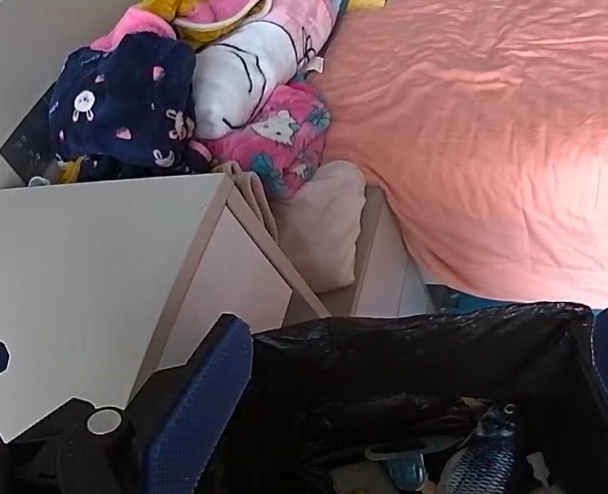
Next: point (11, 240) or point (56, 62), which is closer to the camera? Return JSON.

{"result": "point (11, 240)"}

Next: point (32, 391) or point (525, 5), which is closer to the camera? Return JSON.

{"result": "point (32, 391)"}

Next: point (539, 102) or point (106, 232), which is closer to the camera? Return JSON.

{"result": "point (106, 232)"}

